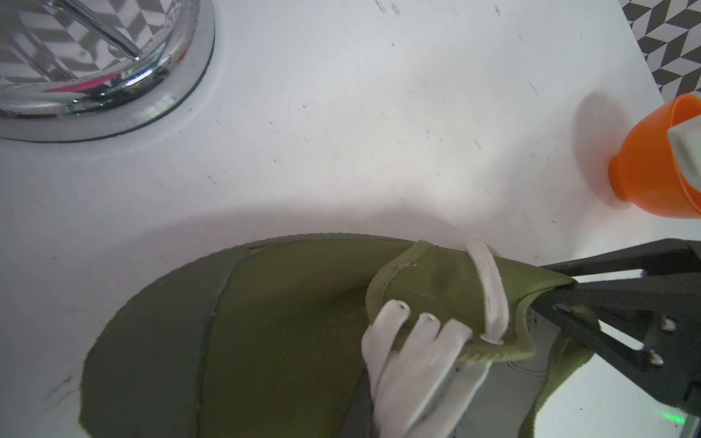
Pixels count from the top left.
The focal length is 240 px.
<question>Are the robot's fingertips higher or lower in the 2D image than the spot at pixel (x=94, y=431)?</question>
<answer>higher</answer>
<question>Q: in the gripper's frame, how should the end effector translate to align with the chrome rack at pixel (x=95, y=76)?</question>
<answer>left 13.3 cm, up 9.7 cm</answer>
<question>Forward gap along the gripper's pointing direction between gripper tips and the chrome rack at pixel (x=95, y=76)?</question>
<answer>7.8 cm</answer>
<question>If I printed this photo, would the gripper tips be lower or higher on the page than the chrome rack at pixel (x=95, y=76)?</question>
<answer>lower</answer>
